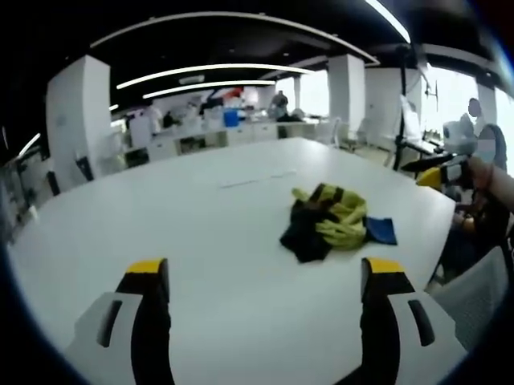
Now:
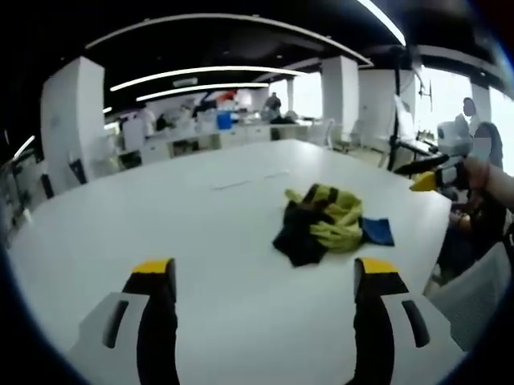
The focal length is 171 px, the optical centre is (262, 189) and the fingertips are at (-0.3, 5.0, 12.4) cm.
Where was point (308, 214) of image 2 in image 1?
[314, 213]
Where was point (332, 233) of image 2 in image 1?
[336, 232]
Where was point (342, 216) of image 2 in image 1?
[347, 215]
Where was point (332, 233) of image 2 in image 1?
[337, 231]
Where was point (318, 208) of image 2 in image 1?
[324, 207]
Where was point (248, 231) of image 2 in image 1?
[255, 229]
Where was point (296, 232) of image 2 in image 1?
[303, 231]
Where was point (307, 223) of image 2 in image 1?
[313, 222]
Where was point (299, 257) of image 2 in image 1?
[305, 255]
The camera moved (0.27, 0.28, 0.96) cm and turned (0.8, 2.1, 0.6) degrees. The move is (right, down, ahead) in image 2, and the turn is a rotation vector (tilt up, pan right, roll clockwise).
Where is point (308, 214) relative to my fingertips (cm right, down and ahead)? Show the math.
Same point in image 1: (314, 213)
Lens distortion: small
Corrected for the turn = (314, 213) rotated by (-0.8, -2.1, -0.6) degrees = (308, 215)
Disparity in y = 215 − 214 = 1 px, too small to triangulate
Estimated depth ≈ 30.9 cm
Right of the camera ≈ 8.5 cm
Down from the camera ≈ 4.8 cm
Offset = (right, down, depth) − fingertips = (8.5, 4.8, 30.9) − (-0.3, 5.0, 12.4) = (8.8, -0.2, 18.5) cm
Between the fingers? no
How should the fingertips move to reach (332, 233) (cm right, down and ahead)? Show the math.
Same point in image 1: (336, 232)
Lens distortion: small
Corrected for the turn = (336, 232) rotated by (-0.8, -2.1, -0.6) degrees = (329, 233)
Disparity in x = 329 − 332 = -3 px, too small to triangulate
Estimated depth ≈ 27.8 cm
Right of the camera ≈ 12.2 cm
Down from the camera ≈ 7.9 cm
Offset = (right, down, depth) − fingertips = (12.2, 7.9, 27.8) − (-0.3, 5.0, 12.4) = (12.5, 2.9, 15.4) cm
Between the fingers? no
